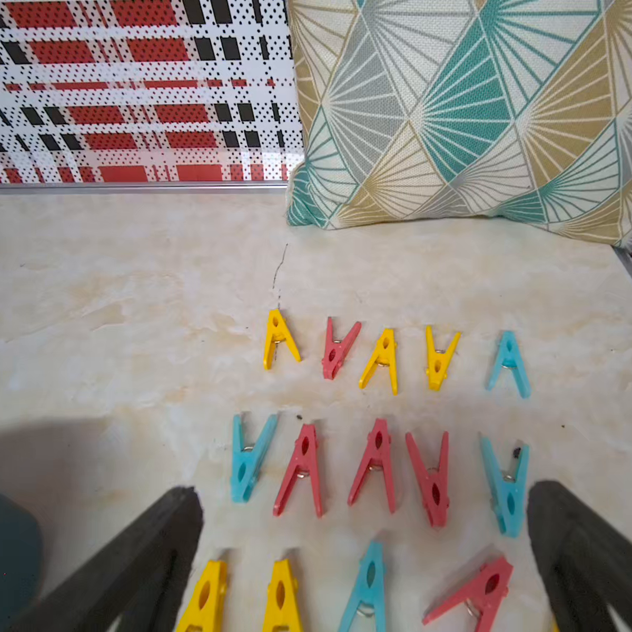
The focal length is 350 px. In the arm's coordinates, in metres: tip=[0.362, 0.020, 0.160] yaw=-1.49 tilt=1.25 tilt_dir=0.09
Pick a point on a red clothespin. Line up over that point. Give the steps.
Red clothespin: at (302, 468)
Spot straight below the gripper: (362, 603)
Error right in the image ≈ -0.042 m
Error up in the image ≈ 0.069 m
Image right, in the arm's axes = (cos(yaw), sin(yaw)) = (cos(-1.49), sin(-1.49)) = (0.081, -0.997)
Image up, in the arm's axes = (-sin(yaw), cos(yaw)) = (0.997, 0.081)
Move = error right · image right + error up · image up = -0.042 · (0.081, -0.997) + 0.069 · (0.997, 0.081) = (0.065, 0.047) m
Target = tip + move = (0.362, 0.020) + (0.065, 0.047) = (0.427, 0.067) m
Distance to move = √(0.065² + 0.047²) = 0.080 m
Lined up before moving (within 0.02 m)? 0.080 ≥ 0.02, so no
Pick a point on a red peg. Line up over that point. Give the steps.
Red peg: at (432, 479)
Spot straight below the gripper: (362, 603)
Error right in the image ≈ 0.045 m
Error up in the image ≈ 0.061 m
Image right, in the arm's axes = (cos(yaw), sin(yaw)) = (cos(-1.49), sin(-1.49)) = (0.081, -0.997)
Image up, in the arm's axes = (-sin(yaw), cos(yaw)) = (0.997, 0.081)
Move = error right · image right + error up · image up = 0.045 · (0.081, -0.997) + 0.061 · (0.997, 0.081) = (0.064, -0.040) m
Target = tip + move = (0.362, 0.020) + (0.064, -0.040) = (0.426, -0.020) m
Distance to move = √(0.064² + (-0.040)²) = 0.075 m
Lined up before moving (within 0.02 m)? 0.075 ≥ 0.02, so no
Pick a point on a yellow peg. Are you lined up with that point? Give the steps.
Yellow peg: at (382, 356)
Spot straight below the gripper: (362, 603)
Error right in the image ≈ 0.016 m
Error up in the image ≈ 0.151 m
Image right, in the arm's axes = (cos(yaw), sin(yaw)) = (cos(-1.49), sin(-1.49)) = (0.081, -0.997)
Image up, in the arm's axes = (-sin(yaw), cos(yaw)) = (0.997, 0.081)
Move = error right · image right + error up · image up = 0.016 · (0.081, -0.997) + 0.151 · (0.997, 0.081) = (0.152, -0.004) m
Target = tip + move = (0.362, 0.020) + (0.152, -0.004) = (0.514, 0.016) m
Distance to move = √(0.152² + (-0.004)²) = 0.152 m
Lined up (within 0.02 m)? 0.152 ≥ 0.02, so no
